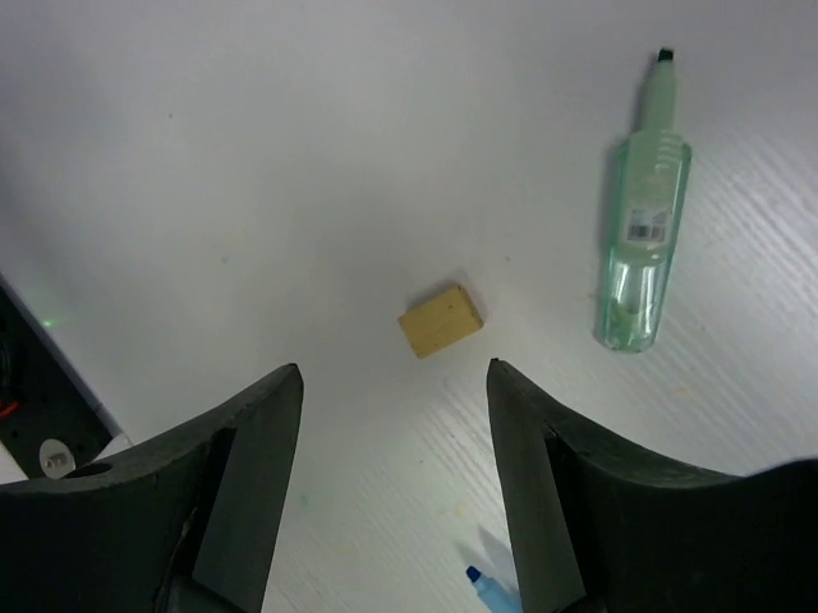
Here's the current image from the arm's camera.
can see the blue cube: no
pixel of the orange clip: orange clip not found
